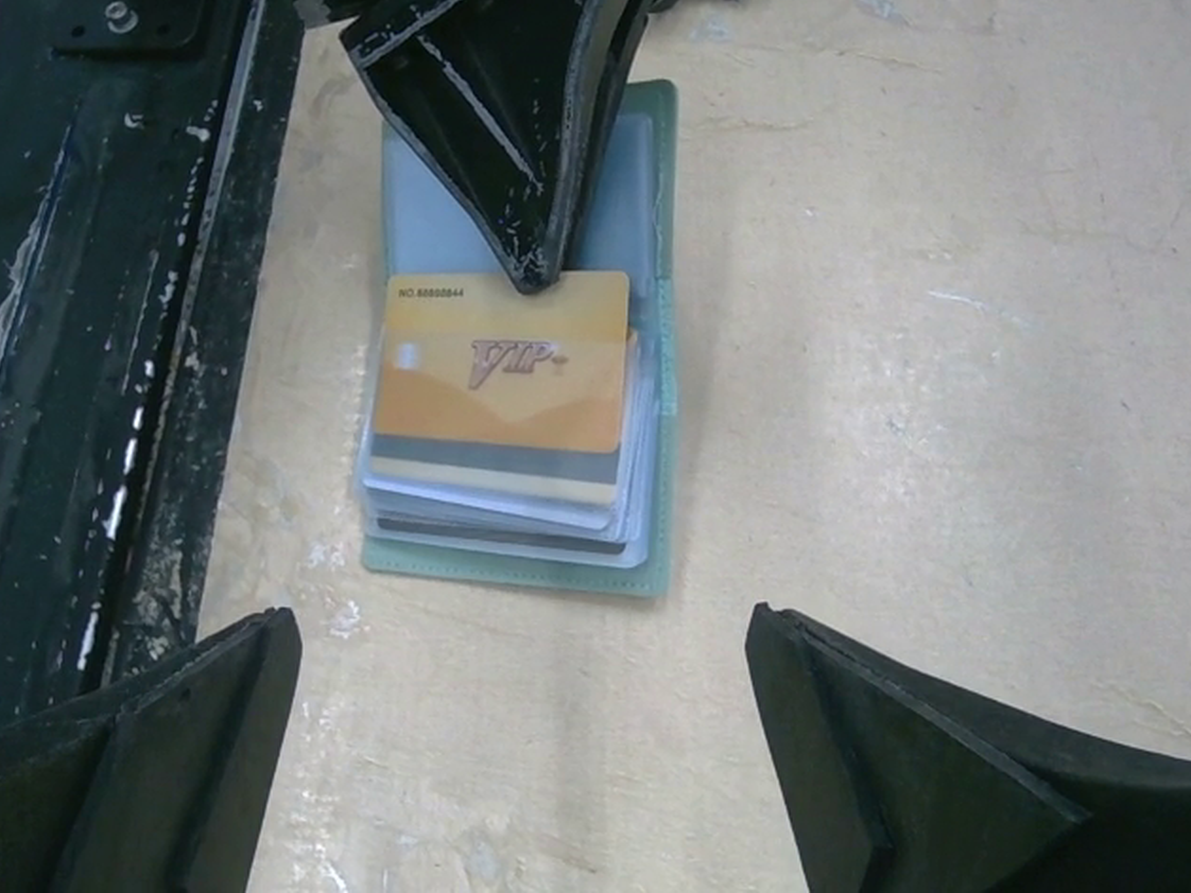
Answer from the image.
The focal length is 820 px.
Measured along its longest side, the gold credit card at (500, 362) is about 80 mm.
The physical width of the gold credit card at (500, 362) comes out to 51 mm.
